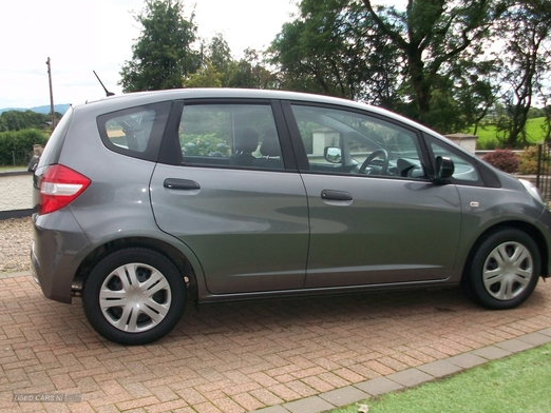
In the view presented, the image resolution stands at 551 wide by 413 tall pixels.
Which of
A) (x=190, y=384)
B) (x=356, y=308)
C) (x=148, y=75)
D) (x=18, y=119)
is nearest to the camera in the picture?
(x=190, y=384)

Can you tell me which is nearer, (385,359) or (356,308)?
(385,359)

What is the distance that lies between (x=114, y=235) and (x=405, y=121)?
99.6 inches

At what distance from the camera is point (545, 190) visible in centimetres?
1377

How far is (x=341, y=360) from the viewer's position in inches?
167

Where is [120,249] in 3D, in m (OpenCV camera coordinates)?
(-1.08, 0.30, 4.35)

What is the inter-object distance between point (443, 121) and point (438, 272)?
33.4 metres

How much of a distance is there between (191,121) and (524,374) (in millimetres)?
2835

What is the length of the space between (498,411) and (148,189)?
2631 millimetres

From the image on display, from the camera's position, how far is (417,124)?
515 cm

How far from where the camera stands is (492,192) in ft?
17.4

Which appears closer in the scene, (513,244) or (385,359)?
(385,359)

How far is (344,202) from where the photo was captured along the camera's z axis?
15.8ft

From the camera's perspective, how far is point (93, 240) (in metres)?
4.24

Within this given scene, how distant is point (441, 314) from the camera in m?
5.33

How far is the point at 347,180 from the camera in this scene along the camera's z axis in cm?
489

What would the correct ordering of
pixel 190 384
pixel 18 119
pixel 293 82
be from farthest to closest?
1. pixel 18 119
2. pixel 293 82
3. pixel 190 384

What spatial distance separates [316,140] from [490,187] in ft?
5.28

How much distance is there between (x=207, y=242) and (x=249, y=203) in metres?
0.42

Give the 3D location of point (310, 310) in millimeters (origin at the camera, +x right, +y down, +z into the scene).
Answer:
(309, 908, 5453)

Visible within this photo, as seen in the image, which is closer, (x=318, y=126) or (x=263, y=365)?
(x=263, y=365)

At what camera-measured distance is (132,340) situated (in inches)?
174

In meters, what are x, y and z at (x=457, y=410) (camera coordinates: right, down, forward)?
(1.01, 1.13, 3.45)
